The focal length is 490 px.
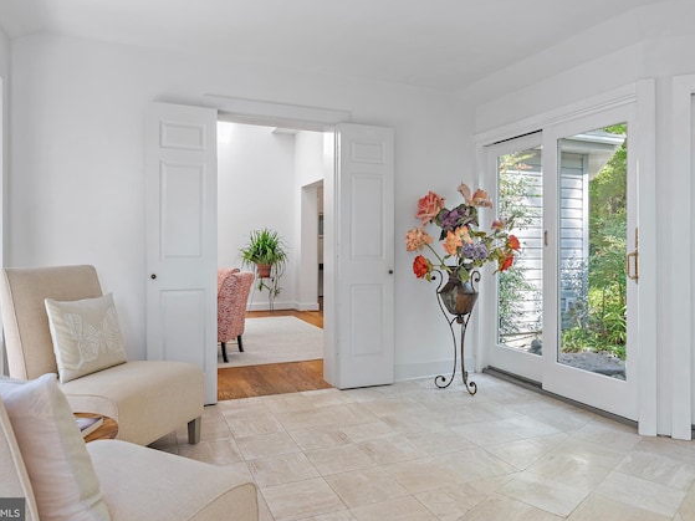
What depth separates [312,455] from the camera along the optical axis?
2.60 meters

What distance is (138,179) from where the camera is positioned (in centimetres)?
335

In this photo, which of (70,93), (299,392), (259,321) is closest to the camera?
(70,93)

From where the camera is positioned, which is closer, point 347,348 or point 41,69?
point 41,69

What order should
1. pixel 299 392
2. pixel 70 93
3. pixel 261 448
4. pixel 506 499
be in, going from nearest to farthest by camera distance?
pixel 506 499 → pixel 261 448 → pixel 70 93 → pixel 299 392

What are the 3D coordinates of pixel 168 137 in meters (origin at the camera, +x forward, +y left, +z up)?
(3.33, 1.22, 0.84)

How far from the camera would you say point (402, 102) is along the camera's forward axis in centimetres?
416

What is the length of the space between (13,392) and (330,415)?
2.51m

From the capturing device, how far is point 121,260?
331 centimetres

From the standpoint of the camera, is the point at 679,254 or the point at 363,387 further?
the point at 363,387

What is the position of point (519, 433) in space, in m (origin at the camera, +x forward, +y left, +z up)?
(2.96, -1.02, -1.03)

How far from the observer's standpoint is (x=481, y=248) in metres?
3.57

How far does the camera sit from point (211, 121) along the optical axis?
3451mm

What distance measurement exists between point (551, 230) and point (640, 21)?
1423 millimetres

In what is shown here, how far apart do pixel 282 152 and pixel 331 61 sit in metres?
5.05

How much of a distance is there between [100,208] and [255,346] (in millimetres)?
2644

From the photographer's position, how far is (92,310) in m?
2.60

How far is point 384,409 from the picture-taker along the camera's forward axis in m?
3.39

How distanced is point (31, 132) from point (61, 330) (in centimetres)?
148

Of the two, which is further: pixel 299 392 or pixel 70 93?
pixel 299 392

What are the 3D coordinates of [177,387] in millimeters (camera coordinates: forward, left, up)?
(2534, 886, -659)

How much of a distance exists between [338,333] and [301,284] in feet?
15.6

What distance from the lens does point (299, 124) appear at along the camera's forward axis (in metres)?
3.87
